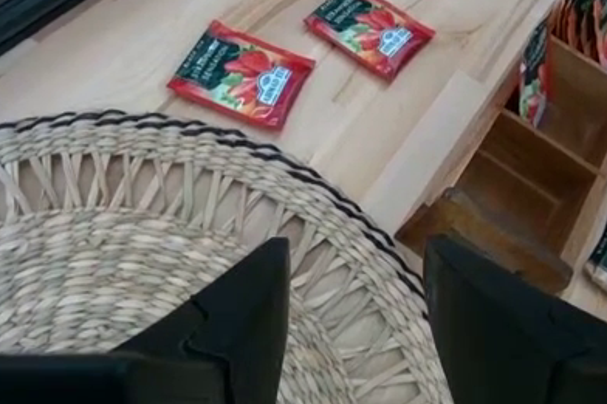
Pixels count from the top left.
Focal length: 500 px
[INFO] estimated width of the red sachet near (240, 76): 7.2 cm
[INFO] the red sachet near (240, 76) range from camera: 31.5 cm
